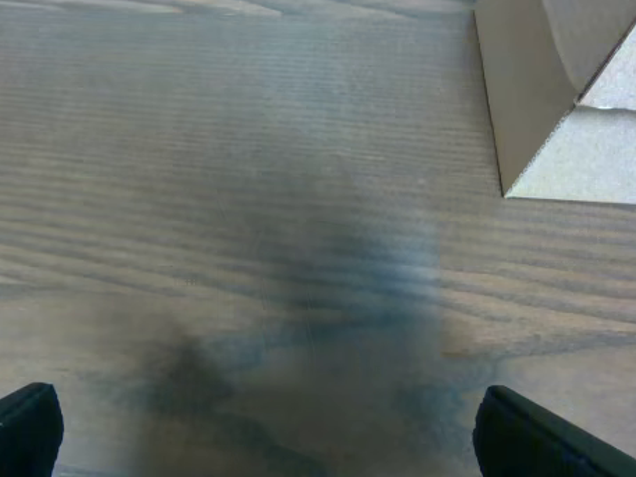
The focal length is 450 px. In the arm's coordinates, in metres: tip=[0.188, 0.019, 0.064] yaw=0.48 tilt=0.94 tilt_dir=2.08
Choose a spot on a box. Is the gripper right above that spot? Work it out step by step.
Box: at (593, 61)
Going straight down, the gripper lands at: (270, 440)
Error right in the picture ≈ 0.102 m
Error up in the picture ≈ 0.103 m
Picture right, in the arm's axes = (cos(yaw), sin(yaw)) = (cos(0.48), sin(0.48)) = (0.887, 0.462)
Picture up, in the arm's axes = (-sin(yaw), cos(yaw)) = (-0.462, 0.887)
Move = error right × picture right + error up × picture up = 0.102 × (0.887, 0.462) + 0.103 × (-0.462, 0.887) = (0.043, 0.138) m
Goal = tip + move = (0.188, 0.019) + (0.043, 0.138) = (0.231, 0.157) m
Distance to move = √(0.043² + 0.138²) = 0.145 m
Lined up (within 0.02 m)? 0.145 ≥ 0.02, so no
